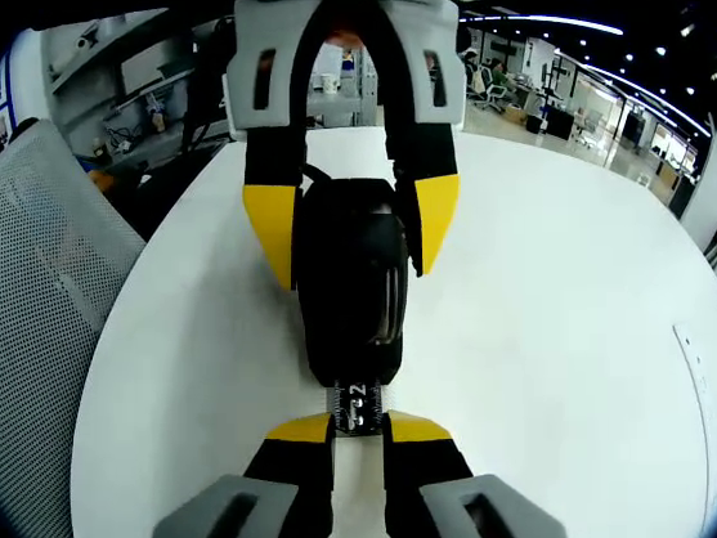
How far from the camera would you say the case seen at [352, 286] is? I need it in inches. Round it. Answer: 4 inches.
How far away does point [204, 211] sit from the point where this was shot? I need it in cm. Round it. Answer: 26 centimetres.
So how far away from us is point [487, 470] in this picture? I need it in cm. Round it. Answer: 10 centimetres.
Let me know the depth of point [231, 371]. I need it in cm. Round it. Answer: 14 centimetres.
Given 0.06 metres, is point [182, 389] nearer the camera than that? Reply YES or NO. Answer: NO.
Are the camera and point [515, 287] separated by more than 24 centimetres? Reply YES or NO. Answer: NO.
